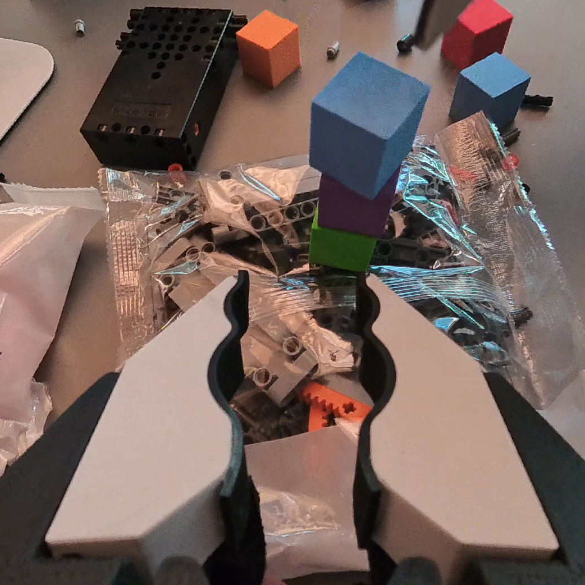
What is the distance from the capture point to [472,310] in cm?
17.7

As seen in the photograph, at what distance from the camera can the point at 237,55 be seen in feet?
0.977

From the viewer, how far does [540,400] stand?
163 millimetres

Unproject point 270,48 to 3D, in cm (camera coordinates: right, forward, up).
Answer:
(-1.1, 26.1, 13.2)

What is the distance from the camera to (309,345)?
174 millimetres

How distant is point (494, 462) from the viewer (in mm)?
71

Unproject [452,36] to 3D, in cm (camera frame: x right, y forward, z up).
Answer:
(9.2, 27.0, 14.5)

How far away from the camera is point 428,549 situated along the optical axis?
0.062 metres

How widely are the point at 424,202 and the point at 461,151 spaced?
4.3 cm

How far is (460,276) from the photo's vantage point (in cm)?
18.4

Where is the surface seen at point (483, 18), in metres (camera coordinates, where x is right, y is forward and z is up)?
(0.104, 0.256, 0.147)

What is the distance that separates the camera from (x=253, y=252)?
0.654 ft

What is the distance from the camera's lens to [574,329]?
0.155 meters
